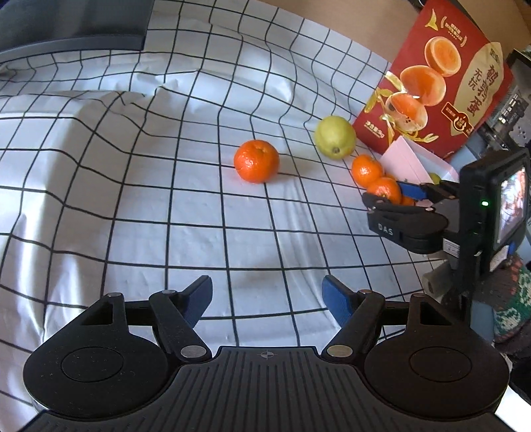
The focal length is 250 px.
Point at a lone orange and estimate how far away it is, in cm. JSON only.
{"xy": [256, 161], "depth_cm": 23.0}
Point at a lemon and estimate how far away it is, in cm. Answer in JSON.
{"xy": [334, 137], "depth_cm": 30.0}
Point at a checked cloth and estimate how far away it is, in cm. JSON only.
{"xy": [132, 199], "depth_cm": 19.1}
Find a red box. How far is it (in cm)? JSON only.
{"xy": [441, 83], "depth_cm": 29.6}
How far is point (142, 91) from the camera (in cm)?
25.8
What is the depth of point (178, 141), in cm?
25.2
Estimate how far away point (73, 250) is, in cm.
13.9
